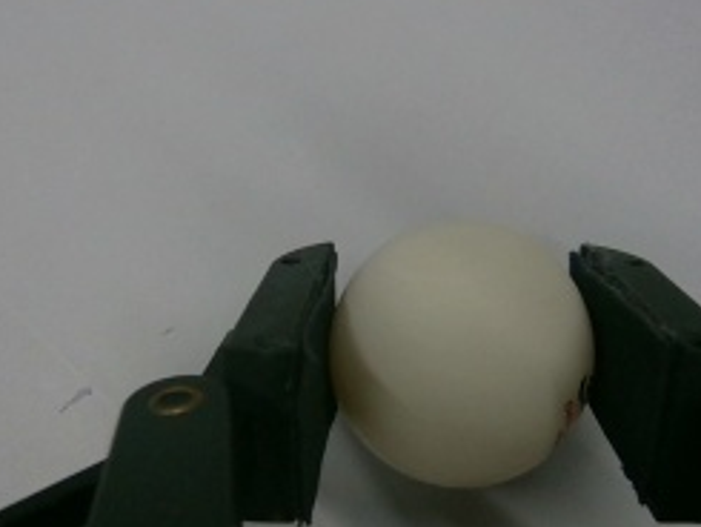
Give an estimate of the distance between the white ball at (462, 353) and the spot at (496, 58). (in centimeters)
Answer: roughly 9 cm
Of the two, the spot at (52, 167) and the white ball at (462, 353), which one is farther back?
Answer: the spot at (52, 167)
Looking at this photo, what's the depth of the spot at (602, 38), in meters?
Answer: roughly 0.14 m
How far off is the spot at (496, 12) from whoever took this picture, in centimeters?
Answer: roughly 15 cm
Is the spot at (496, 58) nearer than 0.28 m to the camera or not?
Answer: yes
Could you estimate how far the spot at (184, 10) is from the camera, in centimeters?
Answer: roughly 15 cm
